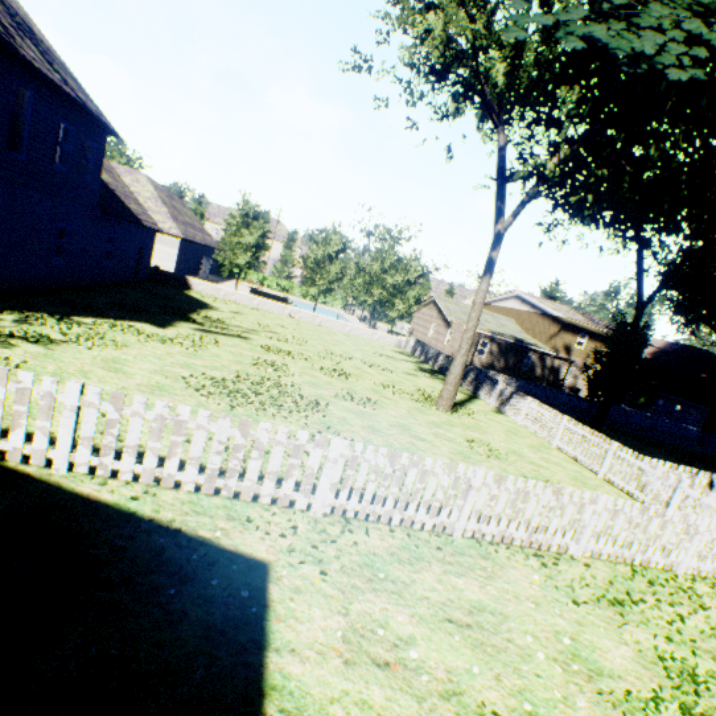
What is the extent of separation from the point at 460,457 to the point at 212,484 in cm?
726

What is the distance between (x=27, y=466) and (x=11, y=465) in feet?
0.55

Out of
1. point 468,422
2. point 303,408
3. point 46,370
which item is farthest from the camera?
point 468,422

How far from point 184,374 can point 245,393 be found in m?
1.79

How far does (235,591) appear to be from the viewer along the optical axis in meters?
4.49

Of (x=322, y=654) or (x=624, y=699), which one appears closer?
(x=322, y=654)

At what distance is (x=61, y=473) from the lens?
224 inches

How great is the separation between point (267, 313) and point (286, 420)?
73.4 ft

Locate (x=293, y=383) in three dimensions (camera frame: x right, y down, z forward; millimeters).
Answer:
(-2070, 876, 13790)

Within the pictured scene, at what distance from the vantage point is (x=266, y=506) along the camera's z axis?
6173 millimetres

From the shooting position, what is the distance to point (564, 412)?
26085mm

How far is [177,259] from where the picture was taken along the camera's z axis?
3682 cm

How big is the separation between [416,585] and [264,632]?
86.8 inches

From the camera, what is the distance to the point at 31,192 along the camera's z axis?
583 inches

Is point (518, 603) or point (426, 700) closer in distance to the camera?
point (426, 700)

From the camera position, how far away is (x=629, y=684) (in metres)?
4.72

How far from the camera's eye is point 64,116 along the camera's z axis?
15.7m

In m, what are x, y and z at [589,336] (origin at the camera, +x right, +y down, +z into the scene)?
(23.39, -2.09, 42.22)

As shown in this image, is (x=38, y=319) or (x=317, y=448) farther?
(x=38, y=319)

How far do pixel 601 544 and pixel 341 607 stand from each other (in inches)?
218

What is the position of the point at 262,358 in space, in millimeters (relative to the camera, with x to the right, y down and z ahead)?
(-3581, 69, 15998)

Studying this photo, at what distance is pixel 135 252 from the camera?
85.9ft

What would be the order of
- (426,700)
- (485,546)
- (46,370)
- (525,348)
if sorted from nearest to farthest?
(426,700), (485,546), (46,370), (525,348)
